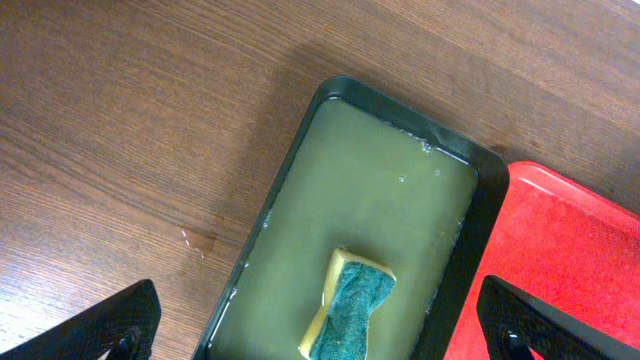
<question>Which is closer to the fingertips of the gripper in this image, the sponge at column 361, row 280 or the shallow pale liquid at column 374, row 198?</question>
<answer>sponge</answer>
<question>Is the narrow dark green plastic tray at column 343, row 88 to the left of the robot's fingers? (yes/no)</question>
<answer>No</answer>
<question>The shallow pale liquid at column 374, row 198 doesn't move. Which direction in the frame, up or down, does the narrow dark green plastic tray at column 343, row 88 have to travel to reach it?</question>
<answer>down</answer>
